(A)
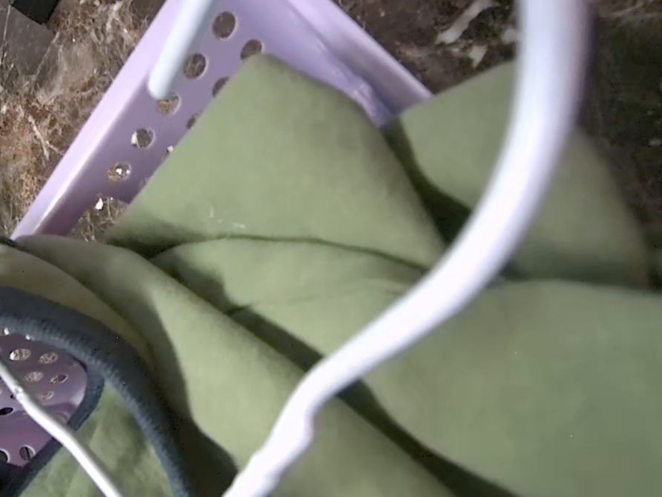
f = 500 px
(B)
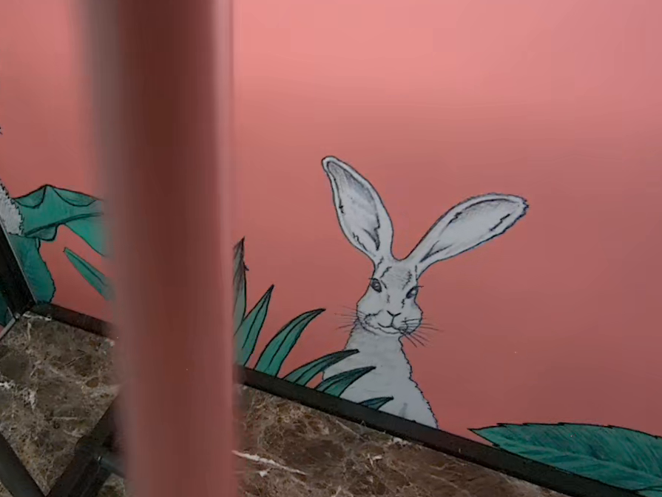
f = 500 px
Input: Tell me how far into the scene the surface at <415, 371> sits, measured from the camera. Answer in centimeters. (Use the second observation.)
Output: 58.5
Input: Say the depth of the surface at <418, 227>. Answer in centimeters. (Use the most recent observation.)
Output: 48.2
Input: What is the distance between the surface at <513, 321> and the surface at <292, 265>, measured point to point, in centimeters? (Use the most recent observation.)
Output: 21.4
